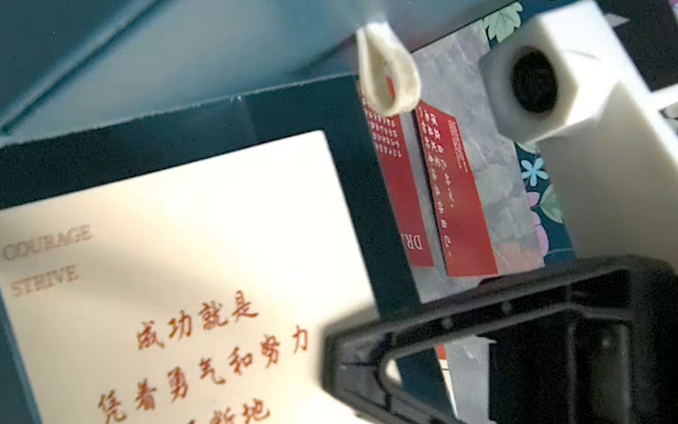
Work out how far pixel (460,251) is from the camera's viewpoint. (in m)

0.483 metres.

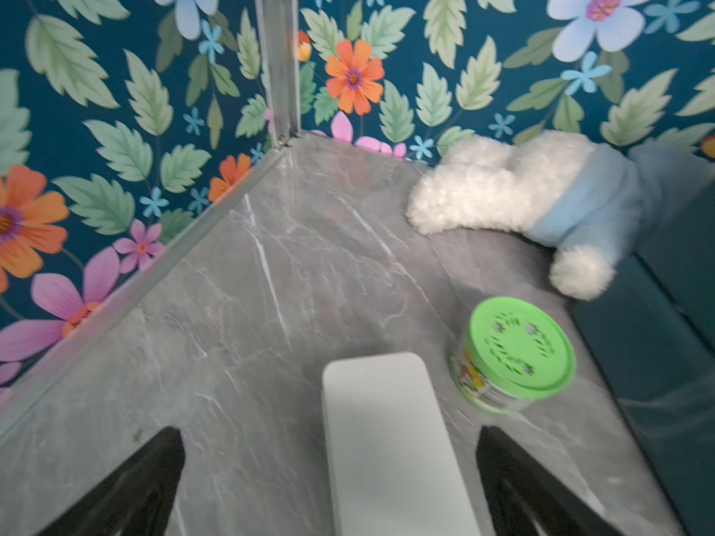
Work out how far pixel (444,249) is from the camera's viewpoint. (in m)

0.342 metres.

